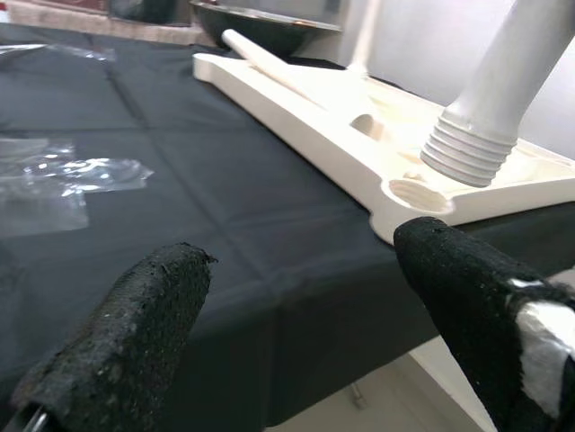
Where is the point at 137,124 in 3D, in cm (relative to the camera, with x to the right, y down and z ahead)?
(-17.3, -10.9, 41.1)

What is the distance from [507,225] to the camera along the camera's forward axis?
33.3cm

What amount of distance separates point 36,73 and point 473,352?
0.616 meters

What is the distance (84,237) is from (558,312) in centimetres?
25.3

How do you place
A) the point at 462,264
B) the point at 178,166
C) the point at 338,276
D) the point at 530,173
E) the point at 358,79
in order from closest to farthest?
the point at 462,264 → the point at 338,276 → the point at 178,166 → the point at 530,173 → the point at 358,79

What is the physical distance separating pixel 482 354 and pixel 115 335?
2.61 inches

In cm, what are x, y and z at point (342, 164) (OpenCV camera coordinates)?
(5.2, -5.6, 35.9)

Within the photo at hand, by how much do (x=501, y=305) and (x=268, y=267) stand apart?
0.198 metres

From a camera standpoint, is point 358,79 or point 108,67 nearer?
point 108,67

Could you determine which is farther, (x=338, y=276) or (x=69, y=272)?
(x=338, y=276)

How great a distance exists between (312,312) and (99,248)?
0.473ft

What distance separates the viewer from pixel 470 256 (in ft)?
0.242

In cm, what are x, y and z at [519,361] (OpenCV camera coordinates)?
(3.8, 2.3, 6.0)

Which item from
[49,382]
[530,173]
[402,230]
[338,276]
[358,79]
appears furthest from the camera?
[358,79]

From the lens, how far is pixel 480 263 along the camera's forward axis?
0.071 m

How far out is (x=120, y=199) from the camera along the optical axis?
28.1cm

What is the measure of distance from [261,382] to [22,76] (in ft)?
1.641

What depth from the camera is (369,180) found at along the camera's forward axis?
327 millimetres

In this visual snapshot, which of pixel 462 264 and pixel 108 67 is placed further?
pixel 108 67

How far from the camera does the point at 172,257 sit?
0.279ft

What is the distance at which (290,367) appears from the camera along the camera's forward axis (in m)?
0.253

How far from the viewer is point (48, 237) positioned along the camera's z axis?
0.761ft

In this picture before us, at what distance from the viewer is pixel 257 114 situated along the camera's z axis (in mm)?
499
